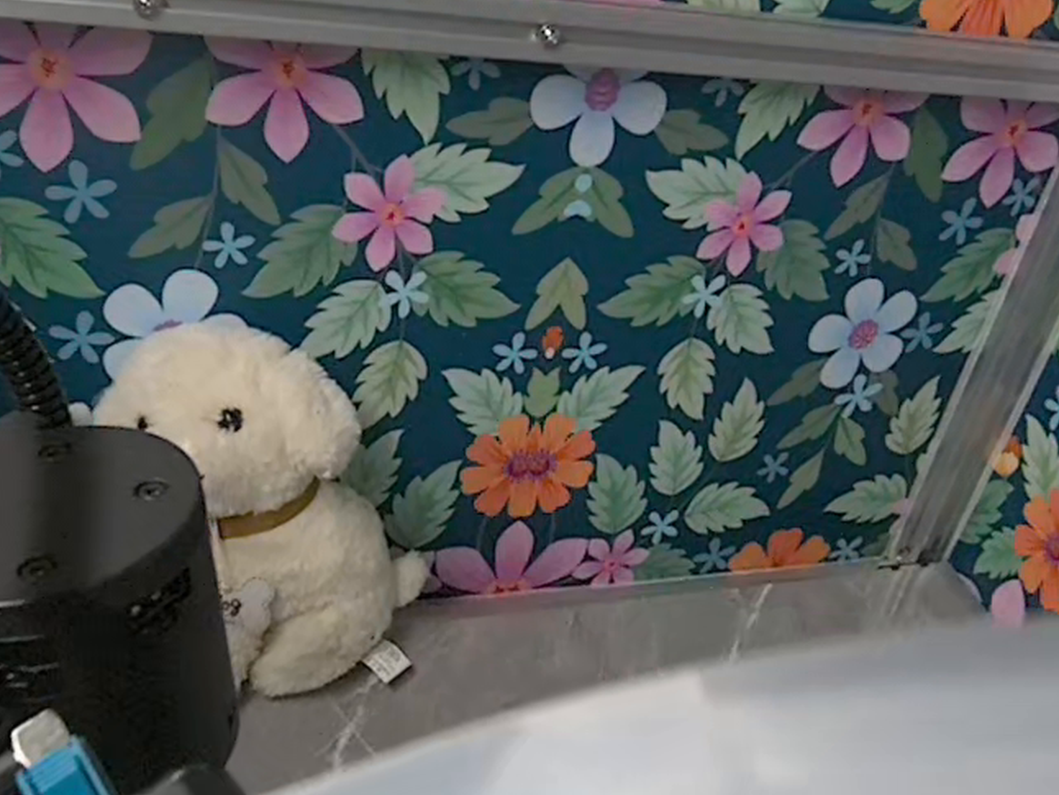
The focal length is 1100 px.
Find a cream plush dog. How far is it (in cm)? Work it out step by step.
Pixel: (217, 384)
Edge pixels: (172, 326), (364, 651)
Size in the image = sqrt((364 - 172)^2 + (651 - 326)^2) = 377 px
Real size: about 22.6 cm
Distance from the camera = focal length * real size / size in the image = 1100 * 22.6 / 377 = 65.9 cm
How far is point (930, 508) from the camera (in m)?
0.932
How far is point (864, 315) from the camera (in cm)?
82.2
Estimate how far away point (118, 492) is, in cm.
21.2
